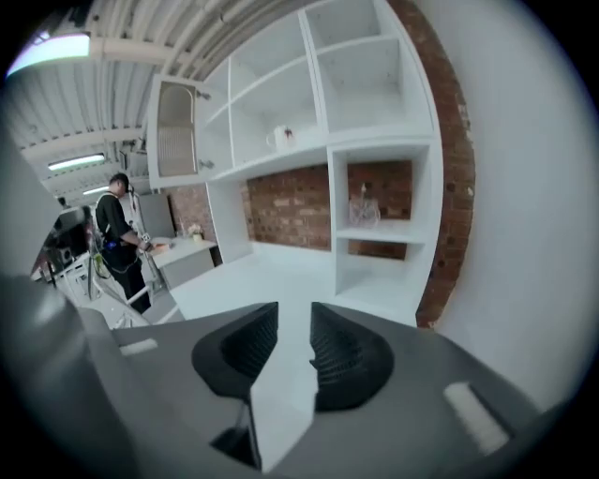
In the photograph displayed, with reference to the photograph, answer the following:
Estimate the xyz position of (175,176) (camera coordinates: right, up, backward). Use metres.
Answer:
(-0.643, 0.326, -0.558)

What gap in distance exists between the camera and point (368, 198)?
2.182 feet

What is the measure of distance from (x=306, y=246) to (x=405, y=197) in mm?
619

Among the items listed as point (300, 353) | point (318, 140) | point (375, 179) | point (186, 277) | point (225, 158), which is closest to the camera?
point (300, 353)

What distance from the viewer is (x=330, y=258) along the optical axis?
29.93 inches

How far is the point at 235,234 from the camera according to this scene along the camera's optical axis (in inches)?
36.99

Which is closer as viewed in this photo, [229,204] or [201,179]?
[201,179]

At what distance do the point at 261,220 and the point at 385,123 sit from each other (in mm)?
964

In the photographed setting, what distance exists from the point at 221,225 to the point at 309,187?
0.599 meters

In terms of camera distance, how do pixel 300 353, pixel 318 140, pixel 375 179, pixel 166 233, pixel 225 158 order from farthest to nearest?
pixel 166 233 > pixel 225 158 > pixel 375 179 > pixel 318 140 > pixel 300 353

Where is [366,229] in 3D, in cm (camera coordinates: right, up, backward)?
(22.3, 3.4, -45.3)

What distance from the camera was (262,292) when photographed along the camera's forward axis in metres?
0.596

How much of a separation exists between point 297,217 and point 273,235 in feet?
0.857

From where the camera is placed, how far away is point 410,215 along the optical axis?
0.580 m

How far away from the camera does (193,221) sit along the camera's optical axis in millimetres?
1710

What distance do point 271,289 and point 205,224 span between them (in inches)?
56.03

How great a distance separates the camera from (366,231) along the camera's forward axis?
43.4 cm

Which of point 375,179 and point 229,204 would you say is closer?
point 375,179

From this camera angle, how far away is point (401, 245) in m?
0.648

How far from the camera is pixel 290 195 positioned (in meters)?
0.868

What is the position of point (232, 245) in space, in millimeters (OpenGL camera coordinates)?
(-461, -40, -918)

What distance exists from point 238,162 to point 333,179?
1.500 ft

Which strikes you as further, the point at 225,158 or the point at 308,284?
the point at 225,158
